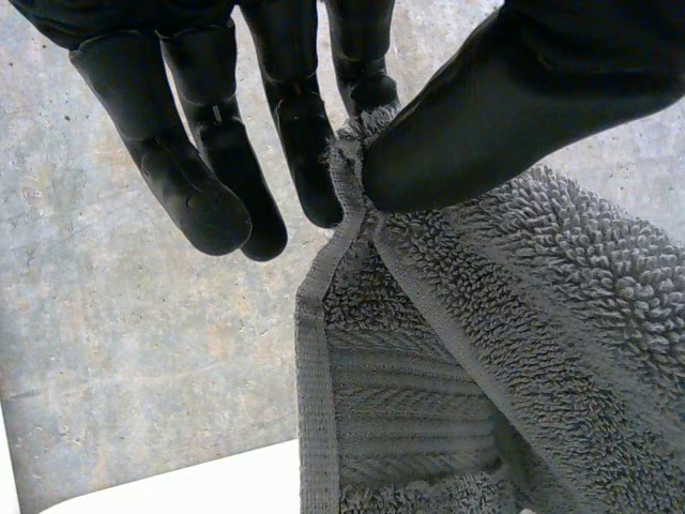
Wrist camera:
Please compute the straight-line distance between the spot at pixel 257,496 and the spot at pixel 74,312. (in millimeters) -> Looks like 322 millimeters.
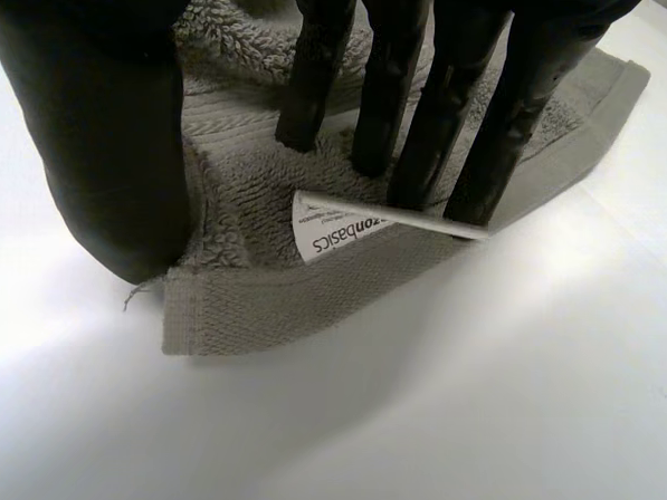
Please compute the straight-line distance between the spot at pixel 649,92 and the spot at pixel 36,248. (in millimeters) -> Looks like 373 millimeters.
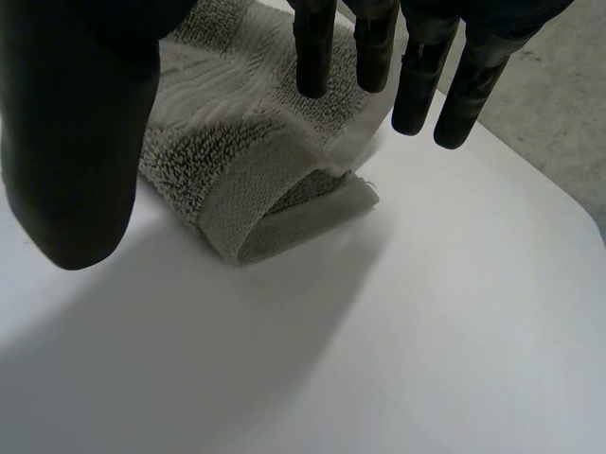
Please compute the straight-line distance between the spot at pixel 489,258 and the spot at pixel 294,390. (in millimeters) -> Looks like 202 millimeters.
